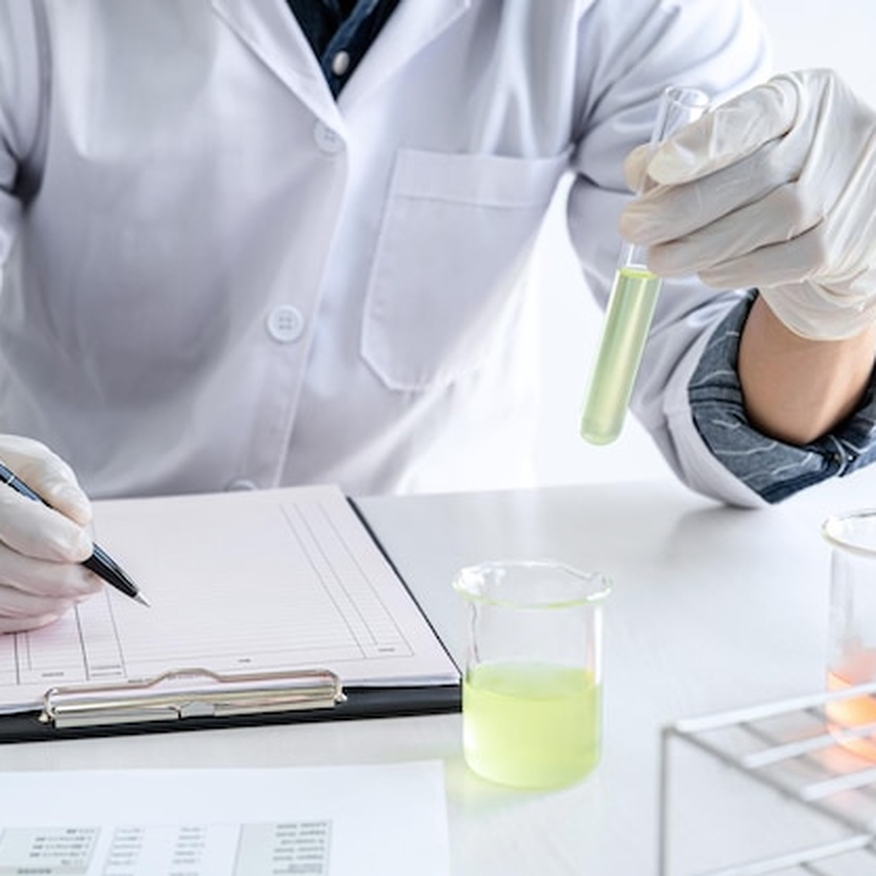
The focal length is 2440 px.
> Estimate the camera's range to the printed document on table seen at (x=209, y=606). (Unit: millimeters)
~1031 mm
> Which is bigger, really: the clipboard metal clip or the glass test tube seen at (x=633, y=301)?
The glass test tube
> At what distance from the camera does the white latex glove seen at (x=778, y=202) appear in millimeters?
~1030 mm
